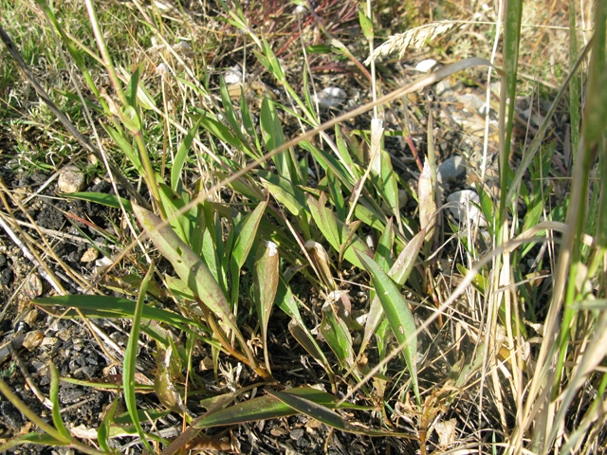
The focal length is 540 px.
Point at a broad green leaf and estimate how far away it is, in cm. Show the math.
Position in the image: (270, 408)
Opposite edges: (198, 423), (367, 408)
Apparent size = √((367 - 198)² + (423 - 408)²) = 170 px
Real size ≈ 10.1 cm
Distance = focal length × real size / apparent size = 540 × 10.1 / 170 = 32.1 cm
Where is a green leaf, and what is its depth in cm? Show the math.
Position in the image: (116, 308)
Opposite edges: (32, 300), (201, 327)
Apparent size = √((201 - 32)² + (327 - 300)²) = 171 px
Real size ≈ 9.7 cm
Distance = focal length × real size / apparent size = 540 × 9.7 / 171 = 30.6 cm
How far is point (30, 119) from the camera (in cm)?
48.2
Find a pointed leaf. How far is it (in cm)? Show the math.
Position in the image: (395, 316)
Opposite edges: (362, 253), (419, 401)
Apparent size = √((419 - 362)² + (401 - 253)²) = 159 px
Real size ≈ 9.8 cm
Distance = focal length × real size / apparent size = 540 × 9.8 / 159 = 33.3 cm
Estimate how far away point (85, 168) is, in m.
0.459
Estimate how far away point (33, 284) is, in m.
0.402
